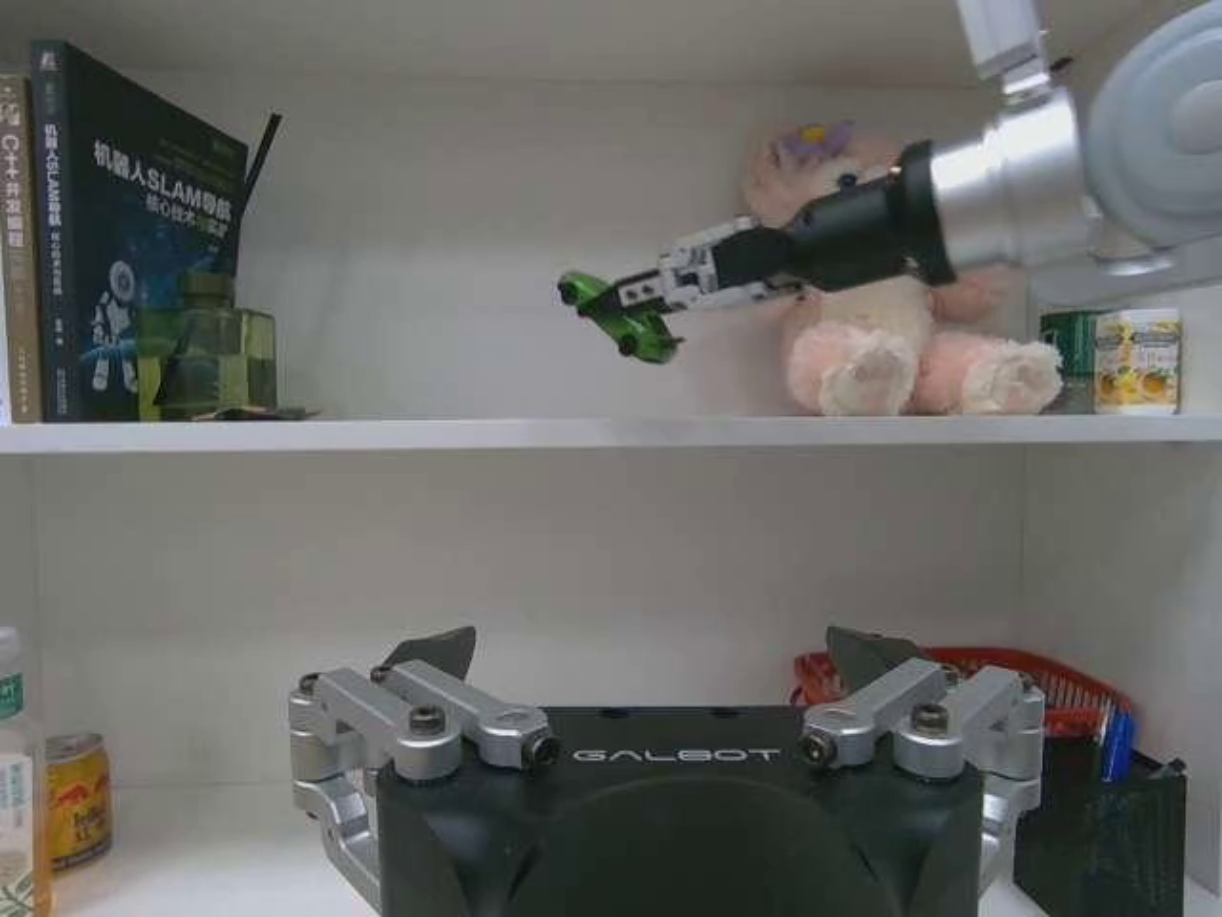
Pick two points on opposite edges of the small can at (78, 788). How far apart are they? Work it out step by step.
Actual span ≈ 9.6 cm
Edges: (78, 734), (80, 862)
Span in pixels = √((80 − 78)² + (862 − 734)²) = 128 px
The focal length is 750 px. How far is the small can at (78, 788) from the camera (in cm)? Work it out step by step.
Depth = focal length × actual span ÷ span in pixels = 750 × 9.6 ÷ 128 = 56.2 cm
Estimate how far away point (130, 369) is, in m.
0.57
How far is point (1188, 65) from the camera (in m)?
0.25
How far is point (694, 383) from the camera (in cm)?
72.7
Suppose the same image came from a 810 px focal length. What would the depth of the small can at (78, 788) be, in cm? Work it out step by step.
Depth = focal length × actual span ÷ span in pixels = 810 × 9.6 ÷ 128 = 60.8 cm
